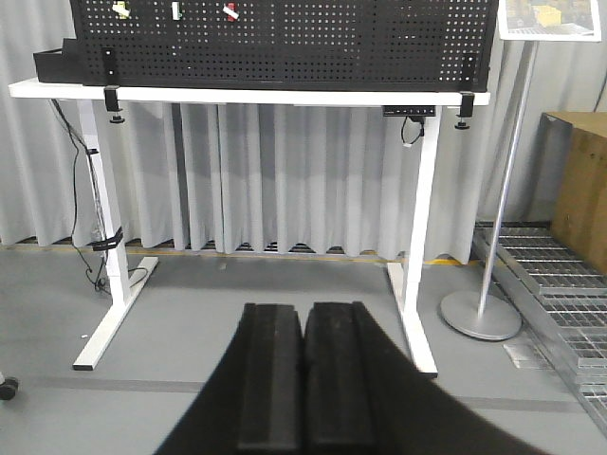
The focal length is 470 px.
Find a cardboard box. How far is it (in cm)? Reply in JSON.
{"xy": [579, 190], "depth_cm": 175.9}
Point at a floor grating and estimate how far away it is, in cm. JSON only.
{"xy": [560, 295], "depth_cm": 156.0}
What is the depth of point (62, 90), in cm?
115.7
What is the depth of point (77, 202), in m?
2.057
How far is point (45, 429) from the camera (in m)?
1.243
